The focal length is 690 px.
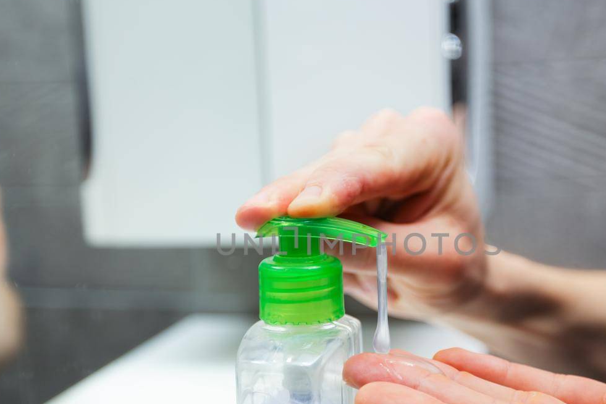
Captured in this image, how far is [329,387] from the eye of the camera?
0.30 m

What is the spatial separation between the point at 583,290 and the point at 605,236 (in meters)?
0.25

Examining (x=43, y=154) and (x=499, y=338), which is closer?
(x=43, y=154)

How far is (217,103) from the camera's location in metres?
0.53

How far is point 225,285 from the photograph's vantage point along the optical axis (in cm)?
61

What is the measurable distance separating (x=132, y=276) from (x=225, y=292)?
15cm

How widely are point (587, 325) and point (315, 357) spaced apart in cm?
41

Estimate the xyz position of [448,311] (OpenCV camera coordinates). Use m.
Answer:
(0.10, 0.08, 0.48)

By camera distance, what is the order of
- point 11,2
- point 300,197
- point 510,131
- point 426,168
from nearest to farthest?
1. point 300,197
2. point 11,2
3. point 426,168
4. point 510,131

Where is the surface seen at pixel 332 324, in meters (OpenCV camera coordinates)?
(0.01, 0.05, 0.30)

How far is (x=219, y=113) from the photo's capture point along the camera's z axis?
537mm

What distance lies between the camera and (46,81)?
1.23 ft

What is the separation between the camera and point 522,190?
85 cm

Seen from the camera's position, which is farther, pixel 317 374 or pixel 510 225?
pixel 510 225

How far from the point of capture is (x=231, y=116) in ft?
1.82

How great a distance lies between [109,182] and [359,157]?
0.55ft

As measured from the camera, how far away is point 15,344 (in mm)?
340

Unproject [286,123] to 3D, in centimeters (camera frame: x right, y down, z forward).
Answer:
(-1, -7, 59)

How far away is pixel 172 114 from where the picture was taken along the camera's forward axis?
491mm

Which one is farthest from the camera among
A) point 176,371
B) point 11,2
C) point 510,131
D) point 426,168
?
point 510,131

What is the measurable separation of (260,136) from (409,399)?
0.37 metres

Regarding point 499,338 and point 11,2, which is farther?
point 499,338

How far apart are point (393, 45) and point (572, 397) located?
360 mm
